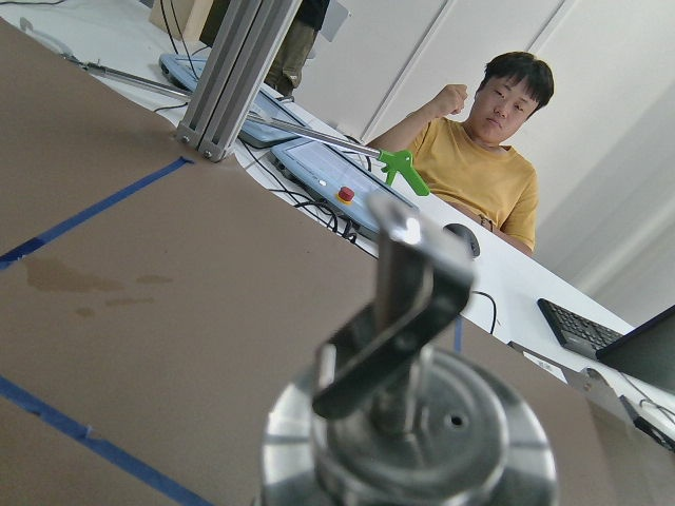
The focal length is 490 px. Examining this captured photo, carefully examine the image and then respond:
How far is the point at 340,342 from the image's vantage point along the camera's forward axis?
18.6cm

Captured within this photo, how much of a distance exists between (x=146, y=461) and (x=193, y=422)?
43 millimetres

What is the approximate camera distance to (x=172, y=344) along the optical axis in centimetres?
37.8

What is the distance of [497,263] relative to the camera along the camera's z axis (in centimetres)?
117.1

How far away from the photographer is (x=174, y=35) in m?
1.191

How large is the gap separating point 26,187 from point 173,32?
912mm

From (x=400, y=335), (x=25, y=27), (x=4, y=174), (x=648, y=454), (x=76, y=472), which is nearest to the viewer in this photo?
(x=400, y=335)

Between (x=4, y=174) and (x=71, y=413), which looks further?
(x=4, y=174)

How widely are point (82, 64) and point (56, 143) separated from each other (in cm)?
43.0

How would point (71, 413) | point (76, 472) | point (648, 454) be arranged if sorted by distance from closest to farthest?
point (76, 472), point (71, 413), point (648, 454)

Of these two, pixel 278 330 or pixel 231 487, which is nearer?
pixel 231 487

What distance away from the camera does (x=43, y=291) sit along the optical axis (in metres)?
0.354

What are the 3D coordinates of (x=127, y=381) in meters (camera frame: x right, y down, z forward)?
(-0.146, 0.089, 0.336)

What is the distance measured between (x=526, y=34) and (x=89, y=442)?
2394mm

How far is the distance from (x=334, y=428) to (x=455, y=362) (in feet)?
0.187

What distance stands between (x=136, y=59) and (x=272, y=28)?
0.601 m

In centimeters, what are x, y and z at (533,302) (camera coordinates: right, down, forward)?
(44.1, 11.5, 110.7)

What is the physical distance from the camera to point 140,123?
1.949ft

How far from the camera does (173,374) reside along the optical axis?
35.9 cm

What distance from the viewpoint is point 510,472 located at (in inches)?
6.47

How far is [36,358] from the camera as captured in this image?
0.314 meters

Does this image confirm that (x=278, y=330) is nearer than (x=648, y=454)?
Yes

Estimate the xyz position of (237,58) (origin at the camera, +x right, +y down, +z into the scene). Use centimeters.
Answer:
(-11.3, -21.5, 54.4)
